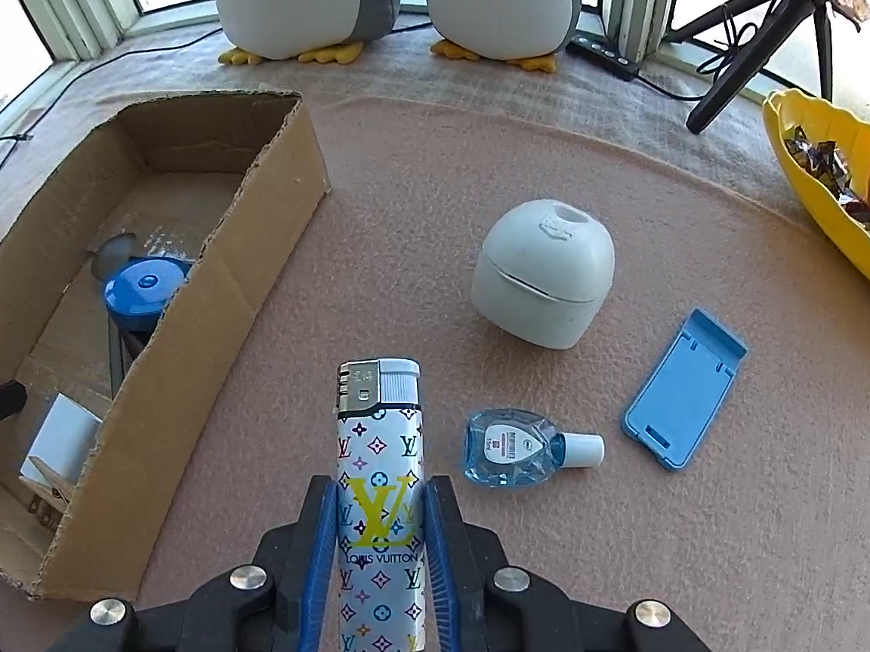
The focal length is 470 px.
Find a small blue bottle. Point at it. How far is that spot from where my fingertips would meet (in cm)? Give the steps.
Where the fingertips would meet: at (383, 498), depth ≈ 12.9 cm
Small blue bottle: at (517, 446), depth ≈ 16.6 cm
Ahead = object depth - fingertip depth = 16.6 - 12.9 = 3.7 cm
Right of the fingertips ≈ 5.0 cm
Down from the fingertips ≈ -0.8 cm
Total distance = sqrt(ahead^2 + right^2 + down^2) = sqrt(3.7^2 + 5.0^2 + (-0.8)^2) = 6.3 cm
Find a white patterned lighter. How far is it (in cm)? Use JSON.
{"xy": [379, 450], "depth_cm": 11.8}
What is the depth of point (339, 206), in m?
0.255
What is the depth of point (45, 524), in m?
0.188
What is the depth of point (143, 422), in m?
0.157
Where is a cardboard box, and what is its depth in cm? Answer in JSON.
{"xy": [242, 269], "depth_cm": 19.6}
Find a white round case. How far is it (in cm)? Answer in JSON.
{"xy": [544, 284], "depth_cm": 15.6}
